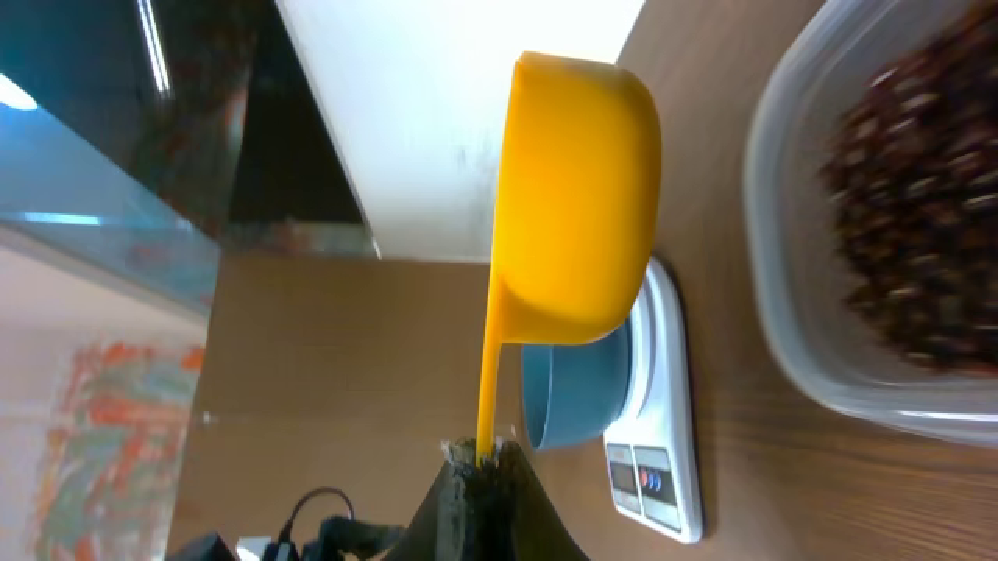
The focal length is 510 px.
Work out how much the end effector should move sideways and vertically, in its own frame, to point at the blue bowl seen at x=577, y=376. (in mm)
Right by 58 mm; down by 143 mm

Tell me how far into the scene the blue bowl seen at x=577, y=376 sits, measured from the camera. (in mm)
Approx. 363 mm

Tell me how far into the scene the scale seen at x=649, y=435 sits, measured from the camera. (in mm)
Approx. 385 mm

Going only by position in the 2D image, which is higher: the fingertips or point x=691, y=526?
The fingertips

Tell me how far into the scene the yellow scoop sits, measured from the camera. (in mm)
Approx. 97 mm

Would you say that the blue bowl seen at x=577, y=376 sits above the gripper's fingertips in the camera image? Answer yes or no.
Yes

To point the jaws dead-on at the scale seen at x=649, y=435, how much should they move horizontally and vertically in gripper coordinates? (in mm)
Right by 117 mm; down by 197 mm

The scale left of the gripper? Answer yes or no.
No

